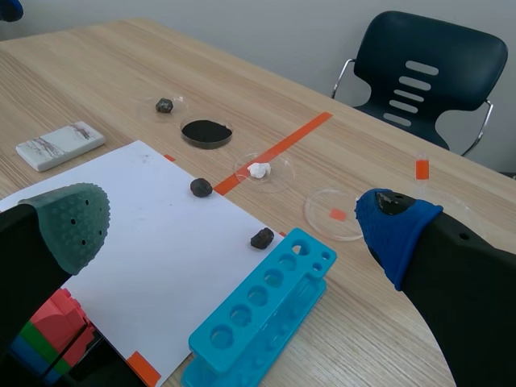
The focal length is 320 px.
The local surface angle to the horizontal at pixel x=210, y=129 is 1°.
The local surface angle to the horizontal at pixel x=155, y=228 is 0°.
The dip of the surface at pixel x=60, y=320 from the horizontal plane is 60°.
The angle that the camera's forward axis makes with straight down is 46°.
